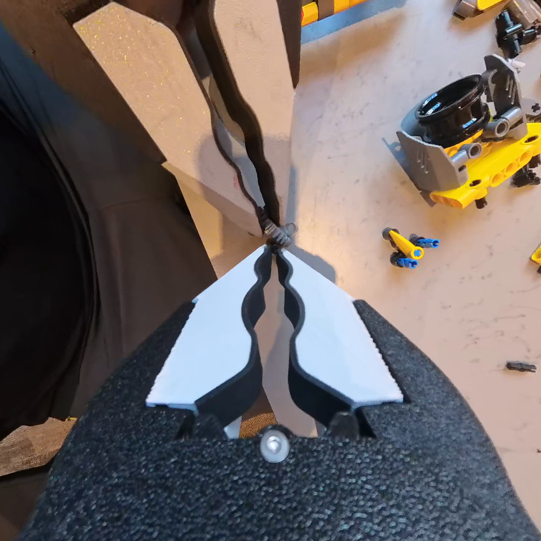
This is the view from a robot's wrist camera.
(1) Estimate how far from the lens point (97, 481) is. Measure in millimeters.
Solution: ~49 mm
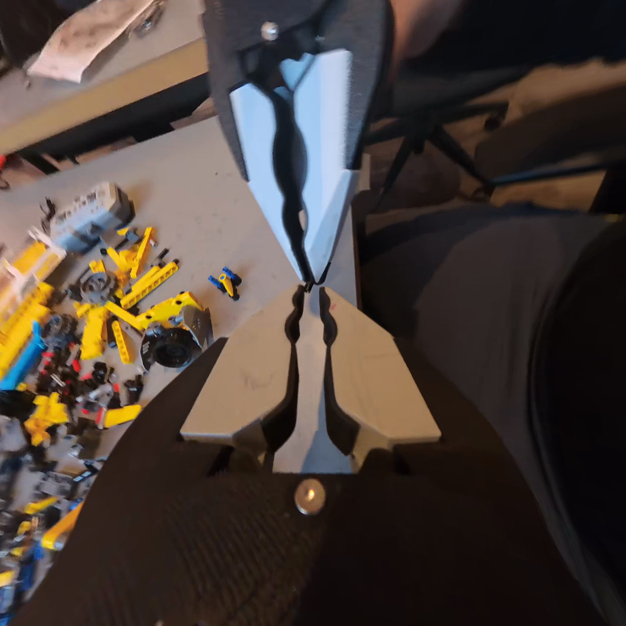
(2) Estimate how far from the lens point (324, 153) is. Measure in millimeters.
Solution: ~119 mm
